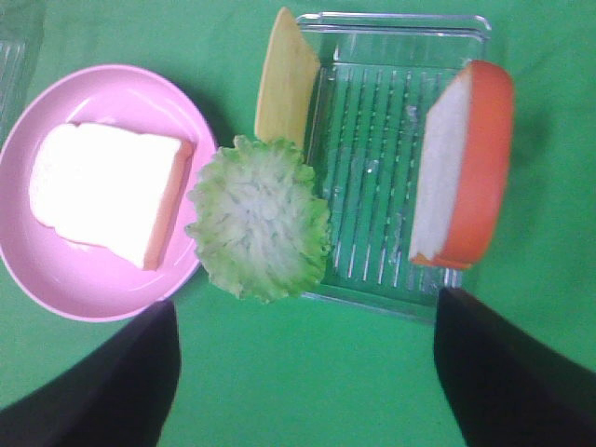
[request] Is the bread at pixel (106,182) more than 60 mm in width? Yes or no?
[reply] yes
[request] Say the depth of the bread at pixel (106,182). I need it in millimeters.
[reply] 382
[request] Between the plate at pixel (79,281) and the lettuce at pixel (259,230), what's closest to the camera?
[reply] lettuce
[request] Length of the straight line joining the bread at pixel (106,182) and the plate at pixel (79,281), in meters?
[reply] 0.089
